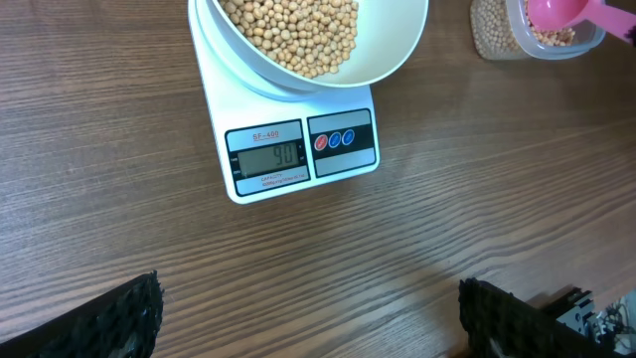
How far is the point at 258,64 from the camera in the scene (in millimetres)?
204

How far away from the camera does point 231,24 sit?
0.178 meters

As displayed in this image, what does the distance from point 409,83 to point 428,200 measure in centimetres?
13.3

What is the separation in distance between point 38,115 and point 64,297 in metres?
0.131

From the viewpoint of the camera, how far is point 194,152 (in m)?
0.267

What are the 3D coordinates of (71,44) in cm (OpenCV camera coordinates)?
(-18.2, -9.9, 23.3)

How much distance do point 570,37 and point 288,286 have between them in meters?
0.460

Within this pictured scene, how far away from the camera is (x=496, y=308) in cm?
8.4

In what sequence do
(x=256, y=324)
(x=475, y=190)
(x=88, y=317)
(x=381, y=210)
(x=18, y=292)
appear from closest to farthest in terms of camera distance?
(x=88, y=317) → (x=18, y=292) → (x=256, y=324) → (x=381, y=210) → (x=475, y=190)

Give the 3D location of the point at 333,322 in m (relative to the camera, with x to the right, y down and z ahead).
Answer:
(0.014, 0.140, 0.316)

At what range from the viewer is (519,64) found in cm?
43.5

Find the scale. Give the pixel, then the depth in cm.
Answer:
(297,149), 28.4 cm

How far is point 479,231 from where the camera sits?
399 millimetres

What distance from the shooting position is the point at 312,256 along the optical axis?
1.011ft

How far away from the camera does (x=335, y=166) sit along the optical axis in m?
0.302

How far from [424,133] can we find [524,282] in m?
0.257

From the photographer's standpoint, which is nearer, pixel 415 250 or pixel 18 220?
pixel 18 220

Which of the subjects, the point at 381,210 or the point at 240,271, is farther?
the point at 381,210
